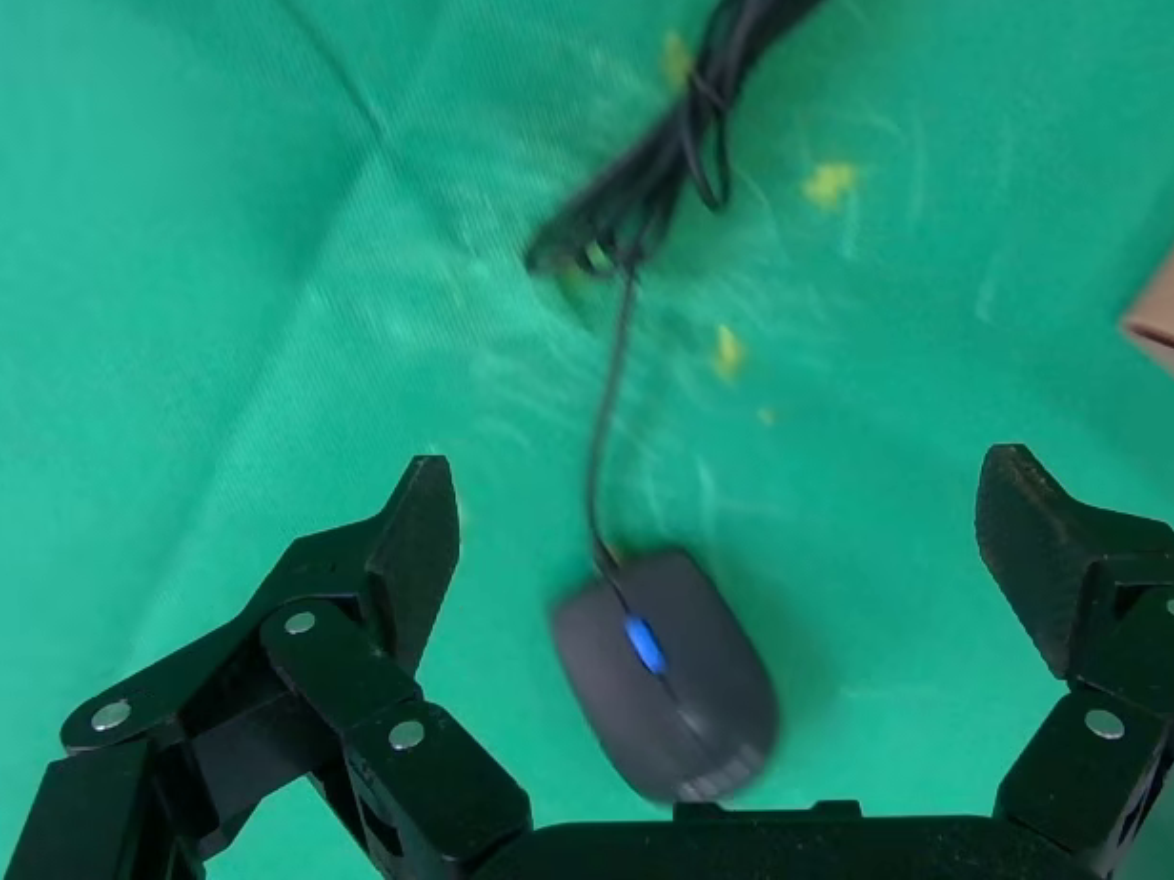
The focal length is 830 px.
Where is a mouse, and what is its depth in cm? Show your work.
Location: (666, 669)
Edge pixels: (592, 726), (747, 637)
Size in pixels = √((747 - 592)² + (726 - 637)²) = 179 px
Real size ≈ 6.0 cm
Depth = focal length · real size / size in pixels = 830 · 6.0 / 179 = 27.8 cm
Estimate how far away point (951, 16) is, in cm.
23.3
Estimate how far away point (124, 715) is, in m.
0.09
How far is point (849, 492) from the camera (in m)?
0.29
